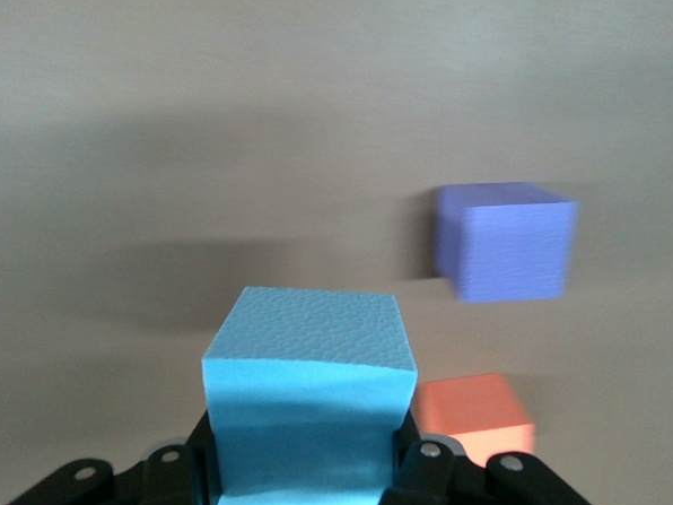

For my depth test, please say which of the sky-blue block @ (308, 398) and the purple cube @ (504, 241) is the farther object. the purple cube
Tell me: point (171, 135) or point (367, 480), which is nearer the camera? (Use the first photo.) point (367, 480)
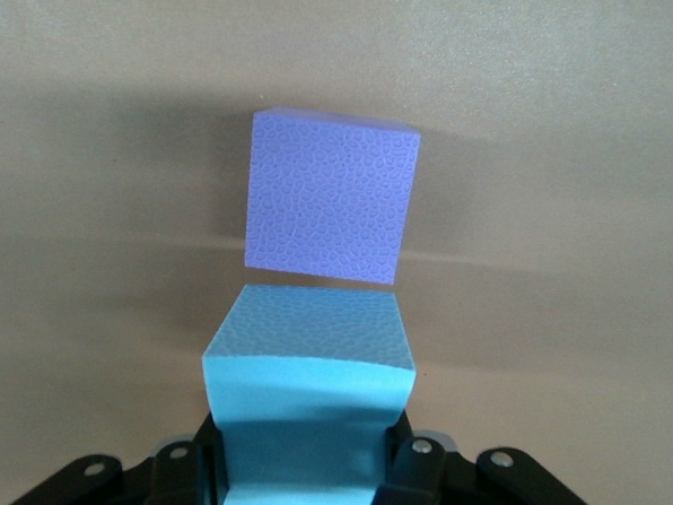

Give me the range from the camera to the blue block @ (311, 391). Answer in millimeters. 124 mm
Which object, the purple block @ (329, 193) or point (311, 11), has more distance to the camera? point (311, 11)
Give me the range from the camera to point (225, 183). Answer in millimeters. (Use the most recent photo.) 222 mm
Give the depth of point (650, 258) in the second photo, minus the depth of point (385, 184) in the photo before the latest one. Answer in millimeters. -67 mm
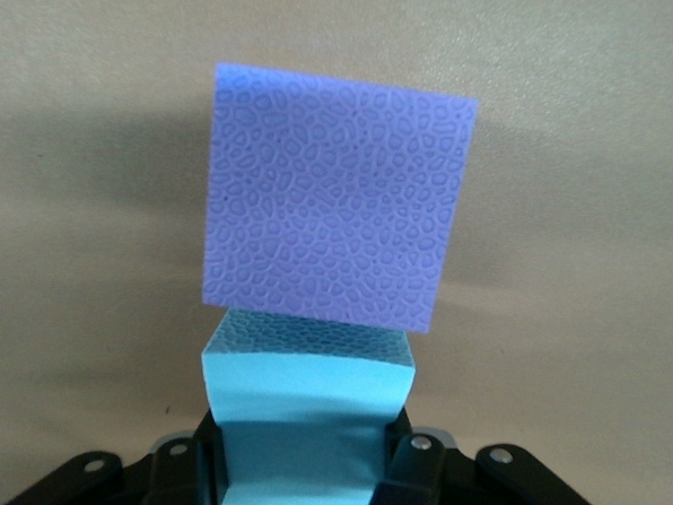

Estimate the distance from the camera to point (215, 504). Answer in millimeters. 123 mm
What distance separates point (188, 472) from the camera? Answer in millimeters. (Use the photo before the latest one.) 106 mm
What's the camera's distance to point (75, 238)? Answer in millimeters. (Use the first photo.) 302 mm
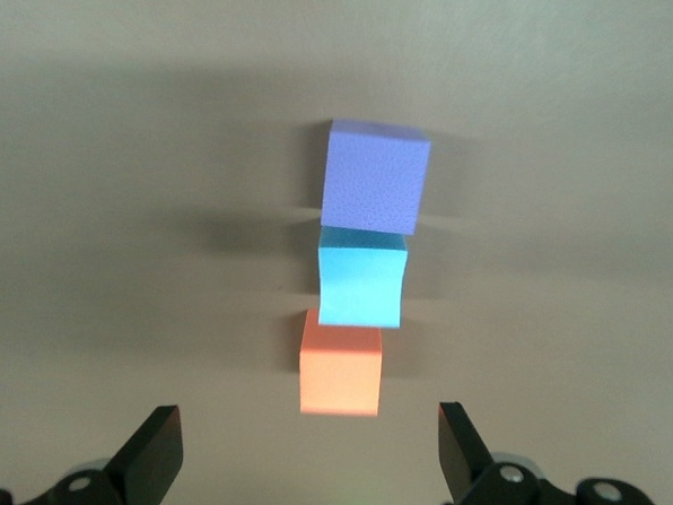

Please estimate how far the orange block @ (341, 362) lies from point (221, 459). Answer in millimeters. 232 mm
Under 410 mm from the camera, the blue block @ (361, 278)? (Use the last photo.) yes
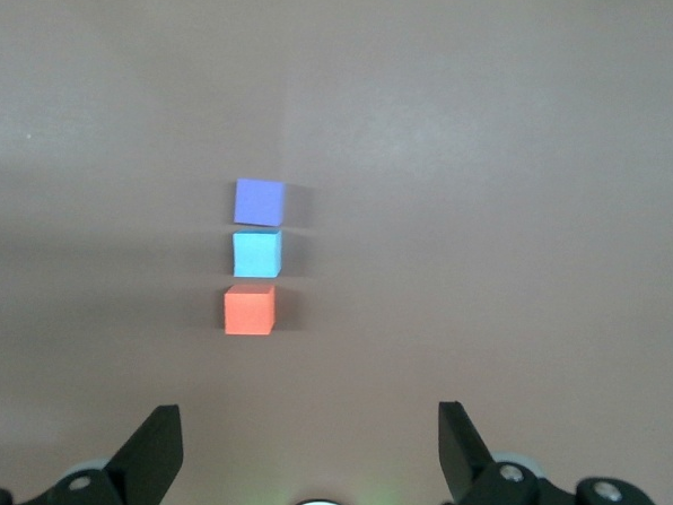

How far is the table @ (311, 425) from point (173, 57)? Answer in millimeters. 608 mm
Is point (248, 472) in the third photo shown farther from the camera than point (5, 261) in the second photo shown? no
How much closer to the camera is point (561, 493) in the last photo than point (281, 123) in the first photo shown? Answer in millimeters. 176 mm
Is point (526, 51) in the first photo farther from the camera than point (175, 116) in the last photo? no
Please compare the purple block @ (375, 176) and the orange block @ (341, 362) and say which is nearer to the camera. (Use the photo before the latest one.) the purple block
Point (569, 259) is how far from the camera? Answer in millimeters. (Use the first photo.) 325 mm
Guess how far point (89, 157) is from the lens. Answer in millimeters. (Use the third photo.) 163 mm
